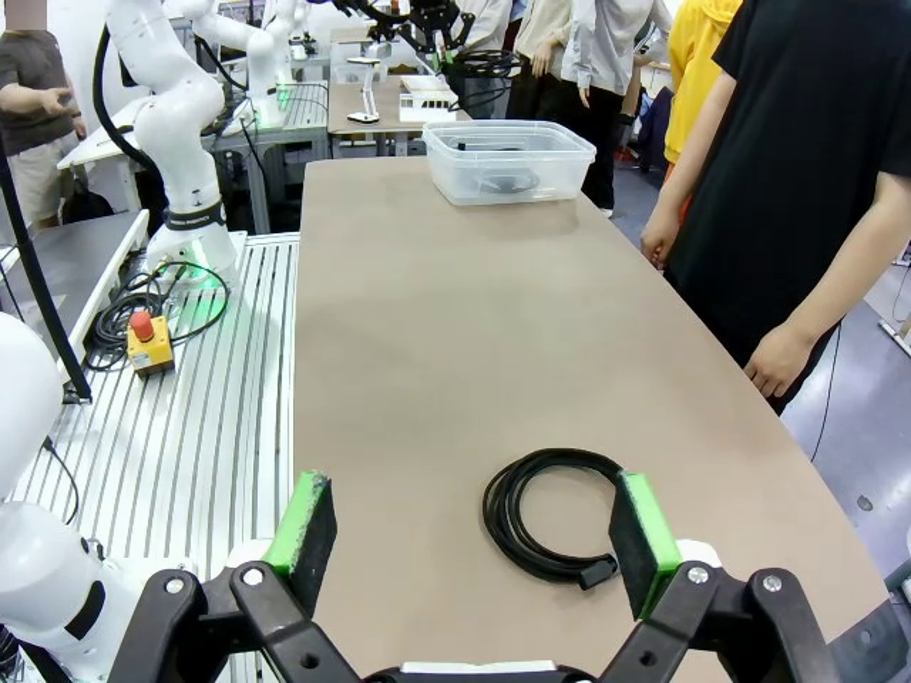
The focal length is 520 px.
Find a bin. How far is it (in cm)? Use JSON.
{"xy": [508, 160], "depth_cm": 90.5}
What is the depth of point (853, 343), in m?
2.270
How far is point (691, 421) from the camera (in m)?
0.577
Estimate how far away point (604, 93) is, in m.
1.894
